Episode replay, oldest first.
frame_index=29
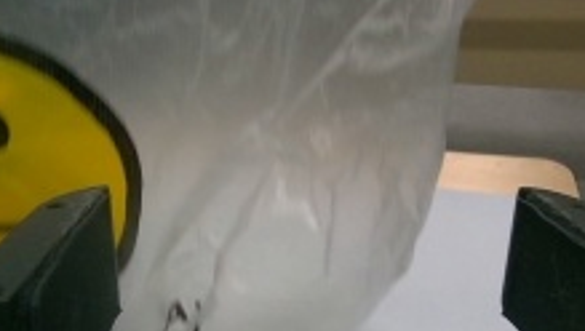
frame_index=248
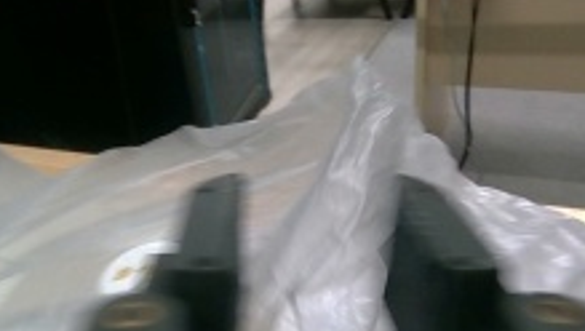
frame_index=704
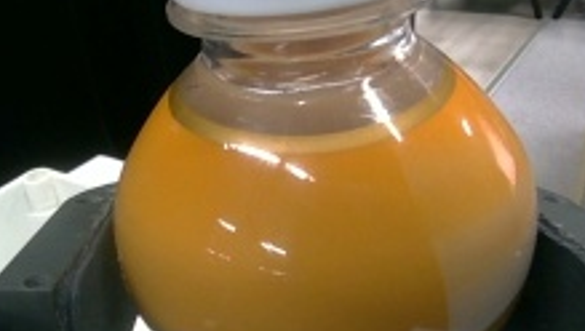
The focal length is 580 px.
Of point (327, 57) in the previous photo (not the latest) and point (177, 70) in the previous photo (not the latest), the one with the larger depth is point (327, 57) in the previous photo (not the latest).
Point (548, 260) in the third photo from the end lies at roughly 0.087 m from the camera.
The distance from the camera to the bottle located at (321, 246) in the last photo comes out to 0.063 m.
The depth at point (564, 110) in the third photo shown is 2.133 m.
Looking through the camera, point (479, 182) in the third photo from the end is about 0.480 m away.
